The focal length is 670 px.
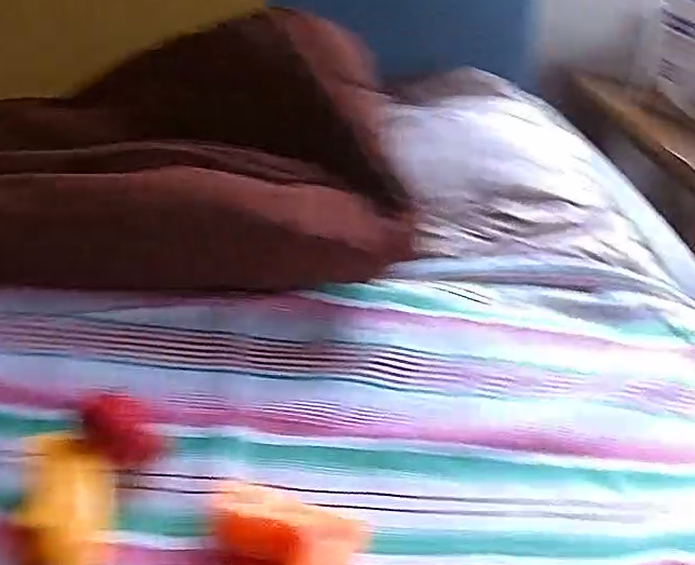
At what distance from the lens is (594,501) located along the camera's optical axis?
0.310m

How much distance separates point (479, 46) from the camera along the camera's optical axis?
2.876 ft

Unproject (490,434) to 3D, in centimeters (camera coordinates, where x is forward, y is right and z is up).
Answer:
(33.6, 7.6, -7.6)

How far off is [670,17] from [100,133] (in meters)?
0.912

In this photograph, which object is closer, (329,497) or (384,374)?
(329,497)

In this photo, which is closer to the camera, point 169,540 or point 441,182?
point 169,540

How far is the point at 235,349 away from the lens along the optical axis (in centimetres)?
35.5

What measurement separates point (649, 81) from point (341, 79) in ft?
2.590

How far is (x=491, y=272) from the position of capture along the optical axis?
1.583 feet

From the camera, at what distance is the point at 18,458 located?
0.264 m

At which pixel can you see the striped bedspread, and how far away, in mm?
(554, 452), 334 mm

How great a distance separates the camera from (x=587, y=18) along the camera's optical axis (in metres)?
1.151

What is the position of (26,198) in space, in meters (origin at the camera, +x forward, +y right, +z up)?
(0.360, -0.186, 0.057)

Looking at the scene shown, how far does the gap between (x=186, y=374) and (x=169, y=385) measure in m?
0.012

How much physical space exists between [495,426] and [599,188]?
14.86 inches

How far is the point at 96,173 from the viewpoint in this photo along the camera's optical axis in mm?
388

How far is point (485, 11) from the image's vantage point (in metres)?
0.861

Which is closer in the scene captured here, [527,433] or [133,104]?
[527,433]
